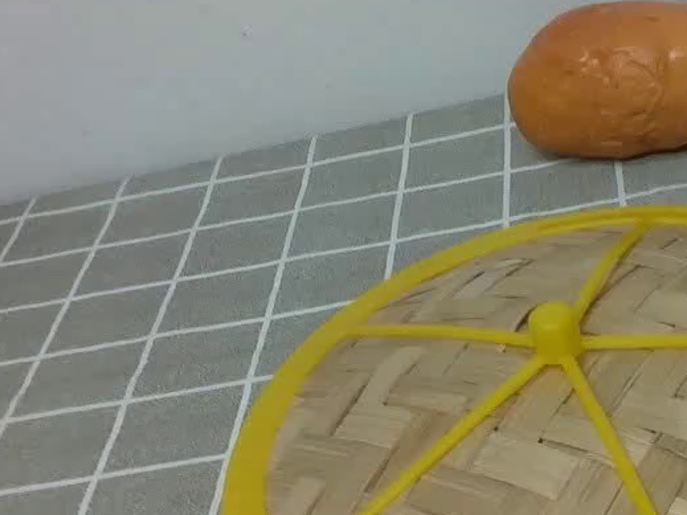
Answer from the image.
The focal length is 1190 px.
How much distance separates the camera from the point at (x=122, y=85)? 57.9 cm
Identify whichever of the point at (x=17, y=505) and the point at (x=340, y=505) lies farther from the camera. The point at (x=17, y=505)
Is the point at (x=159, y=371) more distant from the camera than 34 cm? Yes
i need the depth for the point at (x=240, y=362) 43.8 cm
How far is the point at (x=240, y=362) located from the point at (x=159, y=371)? 3.2 cm
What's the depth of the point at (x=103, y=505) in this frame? 39.3 cm
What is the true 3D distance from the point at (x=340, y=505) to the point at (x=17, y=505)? 13.3 cm
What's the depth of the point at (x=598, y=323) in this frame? 34.4 cm
